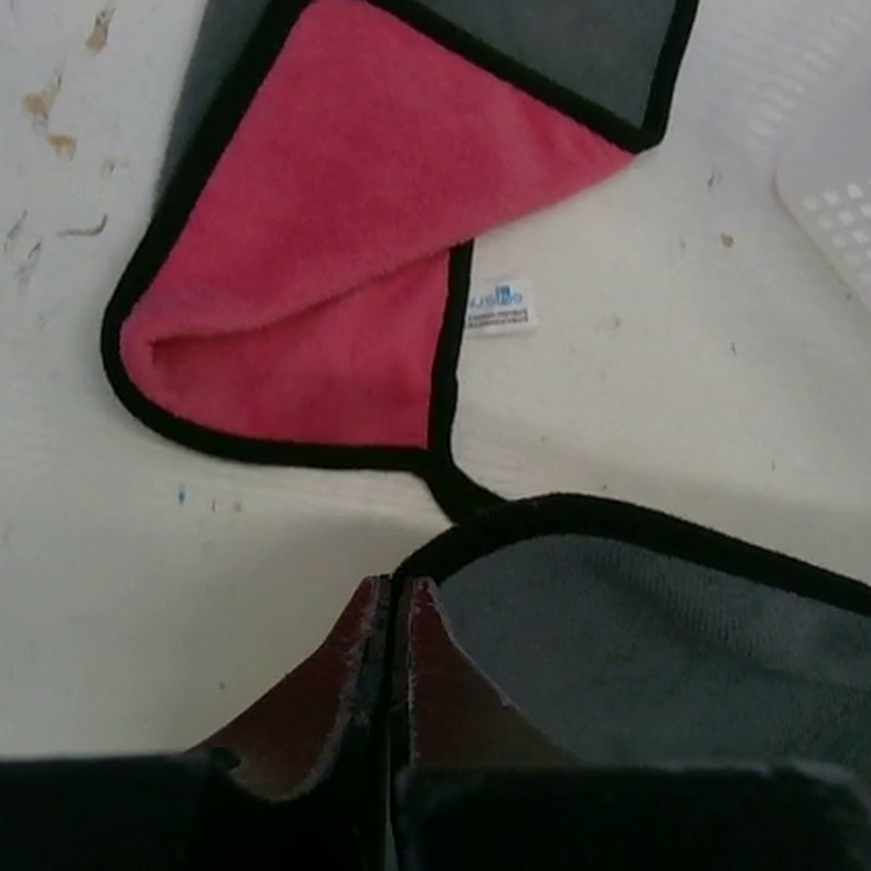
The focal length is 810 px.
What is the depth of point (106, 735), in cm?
25.0
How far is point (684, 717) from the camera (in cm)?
26.5
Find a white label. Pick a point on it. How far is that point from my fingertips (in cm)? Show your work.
Where the fingertips would meet: pixel (402, 590), depth ≈ 14.8 cm
White label: pixel (504, 306), depth ≈ 30.1 cm
Ahead = object depth − fingertip depth = 30.1 − 14.8 = 15.3 cm
Right of the fingertips ≈ 3.0 cm
Down from the fingertips ≈ -8.1 cm
Distance = √(ahead² + right² + down²) = √(15.3² + 3.0² + (-8.1)²) = 17.6 cm
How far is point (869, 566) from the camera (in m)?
0.364
